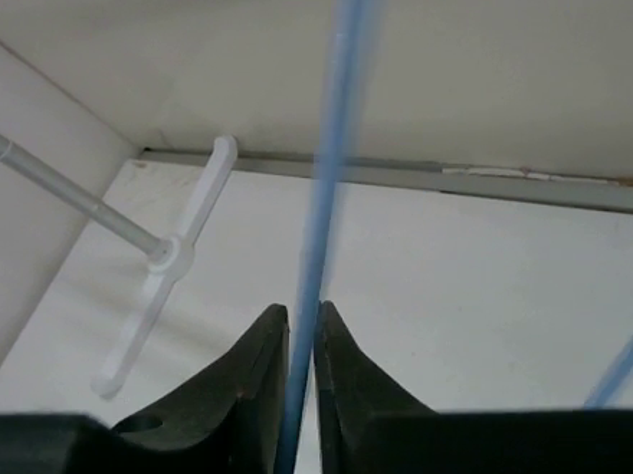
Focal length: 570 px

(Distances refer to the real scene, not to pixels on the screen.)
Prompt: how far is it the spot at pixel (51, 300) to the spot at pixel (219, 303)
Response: 37cm

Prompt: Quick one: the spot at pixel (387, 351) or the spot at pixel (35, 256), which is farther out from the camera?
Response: the spot at pixel (35, 256)

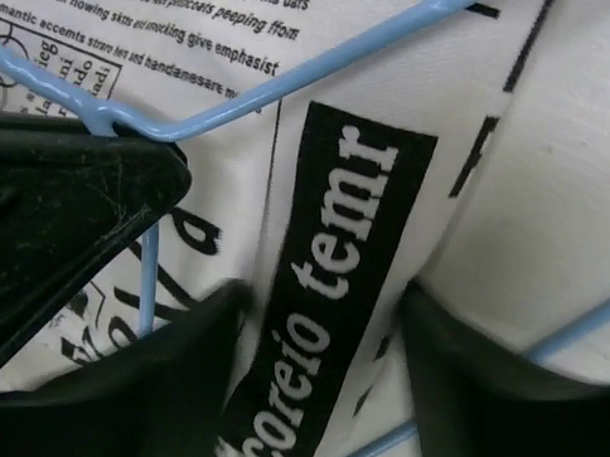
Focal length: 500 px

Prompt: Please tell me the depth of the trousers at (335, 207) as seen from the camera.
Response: 11cm

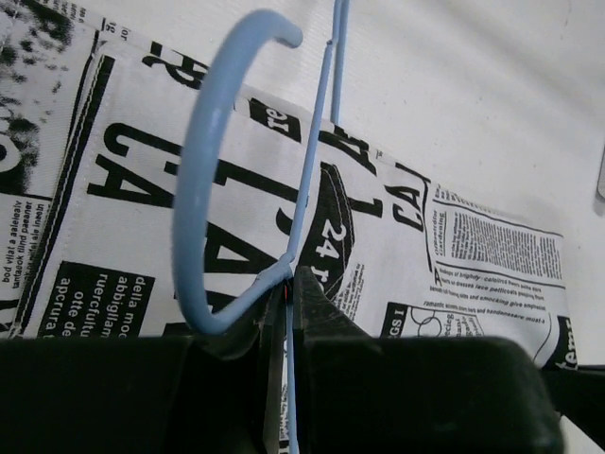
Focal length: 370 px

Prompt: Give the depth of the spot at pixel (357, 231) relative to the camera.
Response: 23cm

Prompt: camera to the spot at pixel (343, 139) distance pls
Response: 25cm

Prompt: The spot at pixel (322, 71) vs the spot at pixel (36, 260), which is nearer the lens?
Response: the spot at pixel (36, 260)

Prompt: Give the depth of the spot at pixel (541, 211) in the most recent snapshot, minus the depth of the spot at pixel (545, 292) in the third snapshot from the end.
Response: -8cm

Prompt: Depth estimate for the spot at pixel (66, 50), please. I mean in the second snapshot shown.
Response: 18cm

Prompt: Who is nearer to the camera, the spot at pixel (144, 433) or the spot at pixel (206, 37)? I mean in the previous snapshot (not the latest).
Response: the spot at pixel (144, 433)

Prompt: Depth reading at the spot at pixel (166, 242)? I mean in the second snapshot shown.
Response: 16cm

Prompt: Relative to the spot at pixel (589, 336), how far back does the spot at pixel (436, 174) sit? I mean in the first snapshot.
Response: 16cm

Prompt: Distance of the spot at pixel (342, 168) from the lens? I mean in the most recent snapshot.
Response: 24cm

